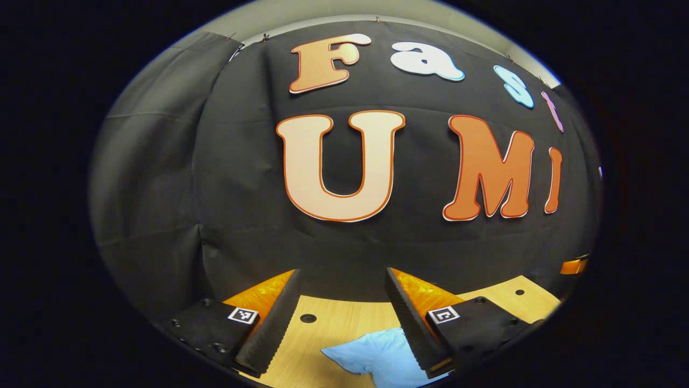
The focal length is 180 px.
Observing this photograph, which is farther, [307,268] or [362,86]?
[307,268]

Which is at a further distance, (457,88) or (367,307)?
(367,307)

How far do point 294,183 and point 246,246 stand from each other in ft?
0.974

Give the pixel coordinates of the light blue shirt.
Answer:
(377,356)

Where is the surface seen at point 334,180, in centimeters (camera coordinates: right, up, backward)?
(-2.5, 5.2, -43.4)

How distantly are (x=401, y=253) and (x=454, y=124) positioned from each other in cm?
41.8

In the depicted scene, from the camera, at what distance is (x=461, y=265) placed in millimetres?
428

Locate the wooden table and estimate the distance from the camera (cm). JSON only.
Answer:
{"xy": [344, 318], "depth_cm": 45.1}

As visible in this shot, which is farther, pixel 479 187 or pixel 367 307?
pixel 367 307

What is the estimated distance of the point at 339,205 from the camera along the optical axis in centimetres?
44.1

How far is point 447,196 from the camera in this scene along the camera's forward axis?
0.382 m

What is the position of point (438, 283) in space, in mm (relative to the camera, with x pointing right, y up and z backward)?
(320, -329, -456)

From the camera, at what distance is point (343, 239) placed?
18.36 inches

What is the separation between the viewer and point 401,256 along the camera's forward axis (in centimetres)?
44.9

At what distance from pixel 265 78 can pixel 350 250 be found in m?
0.730

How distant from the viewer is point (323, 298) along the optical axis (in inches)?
22.08

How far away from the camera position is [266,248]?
1.659 ft

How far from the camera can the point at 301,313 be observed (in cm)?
45.9

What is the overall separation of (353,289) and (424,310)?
0.515m
